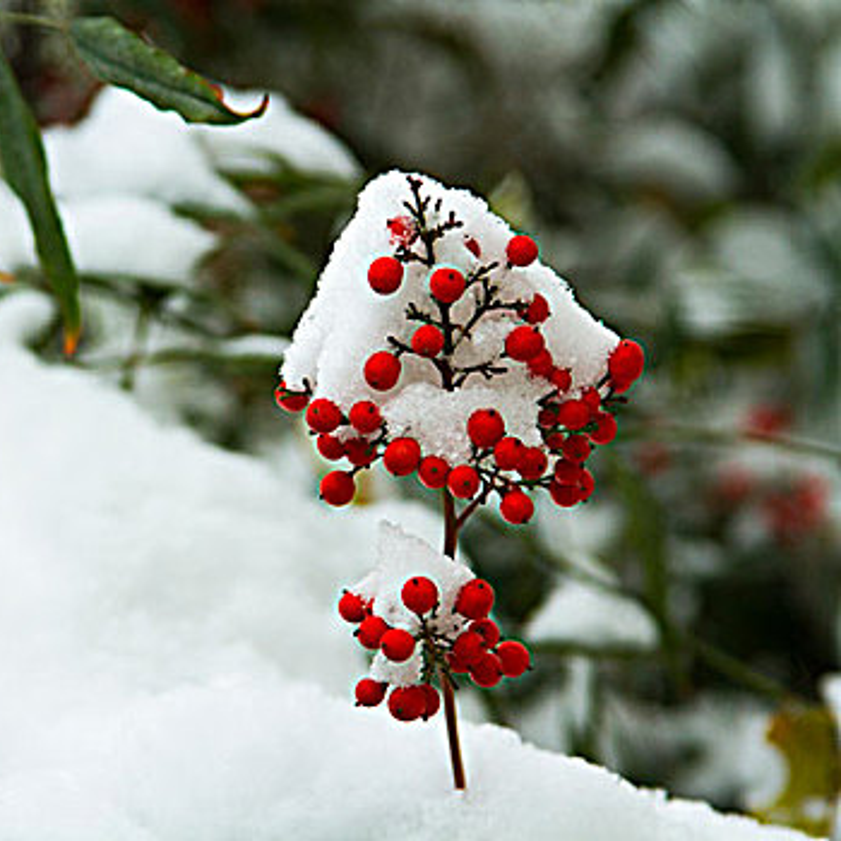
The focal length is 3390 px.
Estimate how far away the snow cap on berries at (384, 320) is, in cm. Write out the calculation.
Opposite edges: (329, 257), (600, 383)
Actual span ≈ 7.1 cm
Apparent span = √((600 - 329)² + (383 - 257)²) = 299 px
Depth = focal length · actual span / apparent span = 3390 · 7.1 / 299 = 80.5 cm
